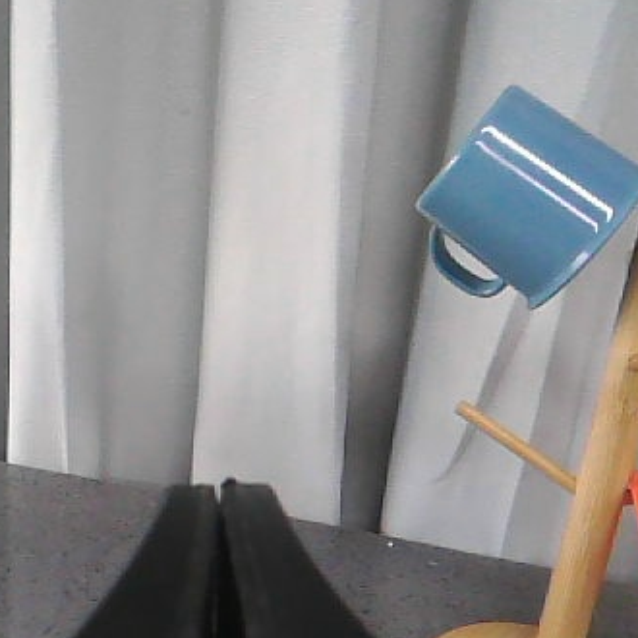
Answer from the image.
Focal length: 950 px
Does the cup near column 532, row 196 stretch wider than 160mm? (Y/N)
N
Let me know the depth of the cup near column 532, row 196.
372mm
